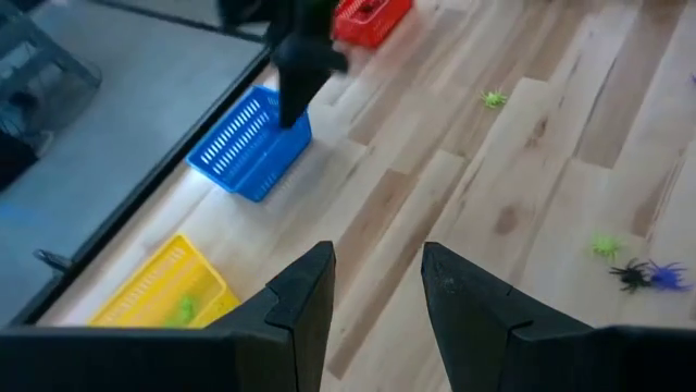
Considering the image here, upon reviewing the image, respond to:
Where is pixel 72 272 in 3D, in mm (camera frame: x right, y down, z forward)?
(-396, 105, 496)

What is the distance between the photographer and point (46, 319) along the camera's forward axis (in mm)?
482

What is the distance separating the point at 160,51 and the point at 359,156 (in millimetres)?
2873

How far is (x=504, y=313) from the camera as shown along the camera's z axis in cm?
6.4

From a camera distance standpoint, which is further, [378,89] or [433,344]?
[378,89]

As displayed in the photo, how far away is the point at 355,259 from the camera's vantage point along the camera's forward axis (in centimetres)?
39.4

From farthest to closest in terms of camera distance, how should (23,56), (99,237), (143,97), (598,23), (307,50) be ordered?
(23,56) > (143,97) > (99,237) > (598,23) > (307,50)

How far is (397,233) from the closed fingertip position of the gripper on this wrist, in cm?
28.9

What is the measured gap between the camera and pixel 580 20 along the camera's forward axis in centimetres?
47.4

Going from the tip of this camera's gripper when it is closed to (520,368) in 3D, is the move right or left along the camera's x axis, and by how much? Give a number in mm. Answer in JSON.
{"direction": "right", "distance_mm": 18}

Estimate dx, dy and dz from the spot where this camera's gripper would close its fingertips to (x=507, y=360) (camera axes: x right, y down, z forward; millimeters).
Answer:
(17, 9, -49)

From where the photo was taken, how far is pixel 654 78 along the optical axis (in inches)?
15.67

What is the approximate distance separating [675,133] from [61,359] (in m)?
0.50

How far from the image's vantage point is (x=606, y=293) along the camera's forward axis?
30.8cm

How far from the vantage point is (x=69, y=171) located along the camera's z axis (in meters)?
2.22

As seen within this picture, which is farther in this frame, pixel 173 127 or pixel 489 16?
pixel 173 127

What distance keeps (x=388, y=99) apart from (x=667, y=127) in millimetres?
317

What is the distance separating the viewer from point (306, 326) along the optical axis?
6.5cm

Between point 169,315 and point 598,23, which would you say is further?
point 598,23

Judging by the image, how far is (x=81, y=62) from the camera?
2.93m

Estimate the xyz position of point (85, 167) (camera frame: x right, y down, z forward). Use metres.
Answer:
(-1.668, -0.199, 2.195)

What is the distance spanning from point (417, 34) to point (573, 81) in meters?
0.24

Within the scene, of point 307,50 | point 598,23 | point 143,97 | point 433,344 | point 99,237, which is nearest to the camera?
point 307,50

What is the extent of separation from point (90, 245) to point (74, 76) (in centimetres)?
321.4

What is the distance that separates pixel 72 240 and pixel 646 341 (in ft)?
7.90

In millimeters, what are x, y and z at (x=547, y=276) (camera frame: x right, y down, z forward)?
(185, 72, 328)

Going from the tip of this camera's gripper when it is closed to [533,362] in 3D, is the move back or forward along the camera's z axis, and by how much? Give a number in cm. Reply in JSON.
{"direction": "back", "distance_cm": 5.6}
